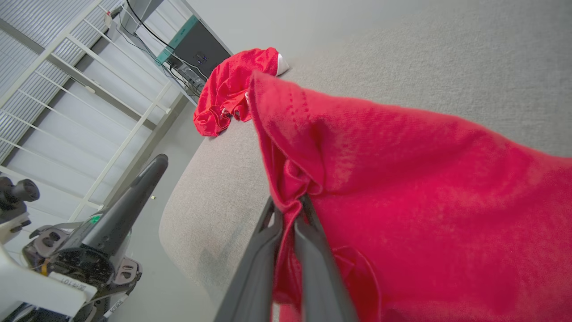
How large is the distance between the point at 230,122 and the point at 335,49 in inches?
10.04

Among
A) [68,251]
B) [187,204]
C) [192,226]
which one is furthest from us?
[187,204]

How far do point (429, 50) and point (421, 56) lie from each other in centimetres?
1.1

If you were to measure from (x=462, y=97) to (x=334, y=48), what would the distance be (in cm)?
26.6

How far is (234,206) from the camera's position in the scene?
30.5 centimetres

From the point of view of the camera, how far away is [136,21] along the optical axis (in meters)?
1.179

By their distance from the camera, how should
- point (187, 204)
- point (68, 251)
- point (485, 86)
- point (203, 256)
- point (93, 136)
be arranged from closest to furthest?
point (68, 251)
point (485, 86)
point (203, 256)
point (187, 204)
point (93, 136)

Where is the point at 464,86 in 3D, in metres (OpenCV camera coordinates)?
(0.161, -0.066, 0.190)

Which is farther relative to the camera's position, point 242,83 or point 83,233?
point 242,83

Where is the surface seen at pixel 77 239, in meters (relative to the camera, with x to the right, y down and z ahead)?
(-0.143, 0.055, 0.148)

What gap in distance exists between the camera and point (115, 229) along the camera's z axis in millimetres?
153

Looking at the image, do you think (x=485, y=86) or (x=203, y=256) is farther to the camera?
(x=203, y=256)

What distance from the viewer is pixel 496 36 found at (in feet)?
0.661

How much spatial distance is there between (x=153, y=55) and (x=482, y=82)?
1858mm

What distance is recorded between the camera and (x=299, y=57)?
469 millimetres

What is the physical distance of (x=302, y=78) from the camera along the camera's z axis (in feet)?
1.280

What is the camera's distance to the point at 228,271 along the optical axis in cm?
25.1

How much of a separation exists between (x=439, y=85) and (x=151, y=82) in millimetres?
2573

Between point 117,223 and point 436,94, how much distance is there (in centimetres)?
28.6

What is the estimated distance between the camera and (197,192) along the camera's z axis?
39.7 centimetres

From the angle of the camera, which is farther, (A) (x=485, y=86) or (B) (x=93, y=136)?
(B) (x=93, y=136)

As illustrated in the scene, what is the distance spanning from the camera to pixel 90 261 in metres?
0.147

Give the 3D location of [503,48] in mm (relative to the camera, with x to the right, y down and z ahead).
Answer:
(200, -103, 189)
